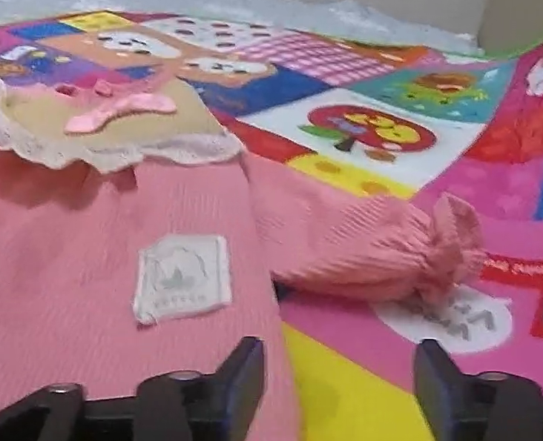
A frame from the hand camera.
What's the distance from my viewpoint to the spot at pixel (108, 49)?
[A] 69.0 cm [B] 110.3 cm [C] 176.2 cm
A
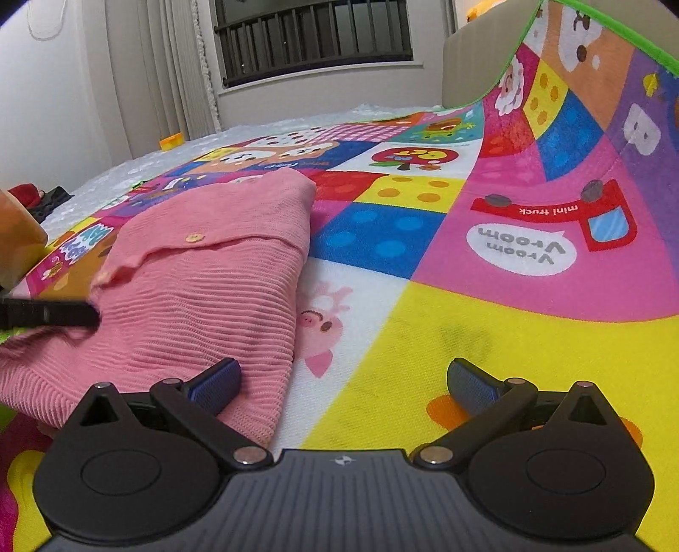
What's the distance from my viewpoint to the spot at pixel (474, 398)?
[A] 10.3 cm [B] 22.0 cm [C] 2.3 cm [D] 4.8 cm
A
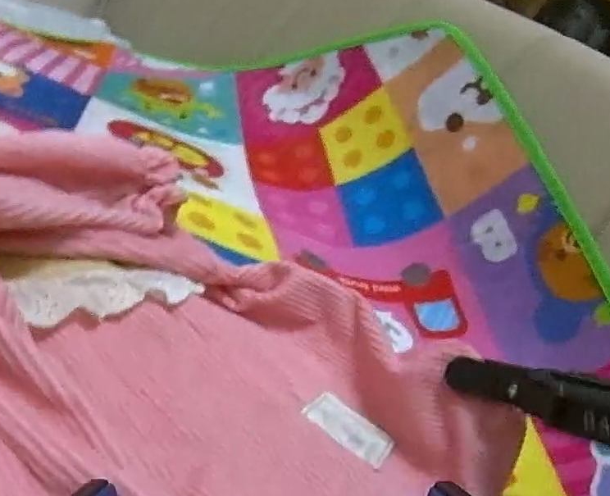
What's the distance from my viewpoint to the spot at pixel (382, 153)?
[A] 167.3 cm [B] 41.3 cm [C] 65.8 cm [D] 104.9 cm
C
